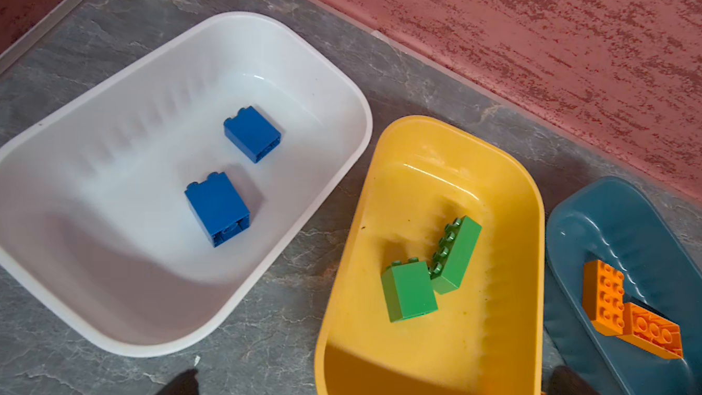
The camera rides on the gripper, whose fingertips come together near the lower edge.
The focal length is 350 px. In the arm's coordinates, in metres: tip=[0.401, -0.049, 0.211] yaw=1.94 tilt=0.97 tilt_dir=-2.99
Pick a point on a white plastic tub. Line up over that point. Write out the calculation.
White plastic tub: pixel (83, 221)
Spot straight below the gripper: (289, 385)
Gap right in the image ≈ -0.161 m
Gap up in the image ≈ 0.102 m
Image right, in the arm's axes = (cos(yaw), sin(yaw)) = (cos(1.94), sin(1.94)) = (-0.361, 0.933)
Image up, in the arm's axes = (-sin(yaw), cos(yaw)) = (-0.933, -0.361)
Move = gap right × image right + gap up × image up = -0.161 × (-0.361, 0.933) + 0.102 × (-0.933, -0.361) = (-0.037, -0.187) m
Target = tip + move = (0.401, -0.049) + (-0.037, -0.187) = (0.364, -0.236) m
Length of the move = √((-0.037)² + (-0.187)²) = 0.191 m
Lined up already (within 0.02 m)? 0.191 ≥ 0.02, so no
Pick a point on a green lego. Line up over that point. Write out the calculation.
Green lego: pixel (410, 297)
Spot straight below the gripper: (289, 385)
Gap right in the image ≈ 0.084 m
Gap up in the image ≈ 0.057 m
Image right, in the arm's axes = (cos(yaw), sin(yaw)) = (cos(1.94), sin(1.94)) = (-0.361, 0.933)
Image up, in the arm's axes = (-sin(yaw), cos(yaw)) = (-0.933, -0.361)
Move = gap right × image right + gap up × image up = 0.084 × (-0.361, 0.933) + 0.057 × (-0.933, -0.361) = (-0.084, 0.058) m
Target = tip + move = (0.401, -0.049) + (-0.084, 0.058) = (0.317, 0.009) m
Length of the move = √((-0.084)² + 0.058²) = 0.102 m
Lined up already (within 0.02 m)? 0.102 ≥ 0.02, so no
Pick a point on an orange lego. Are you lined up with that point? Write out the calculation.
Orange lego: pixel (602, 279)
Spot straight below the gripper: (289, 385)
Gap right in the image ≈ 0.306 m
Gap up in the image ≈ 0.086 m
Image right, in the arm's axes = (cos(yaw), sin(yaw)) = (cos(1.94), sin(1.94)) = (-0.361, 0.933)
Image up, in the arm's axes = (-sin(yaw), cos(yaw)) = (-0.933, -0.361)
Move = gap right × image right + gap up × image up = 0.306 × (-0.361, 0.933) + 0.086 × (-0.933, -0.361) = (-0.191, 0.254) m
Target = tip + move = (0.401, -0.049) + (-0.191, 0.254) = (0.210, 0.205) m
Length of the move = √((-0.191)² + 0.254²) = 0.318 m
Lined up (within 0.02 m)? 0.318 ≥ 0.02, so no
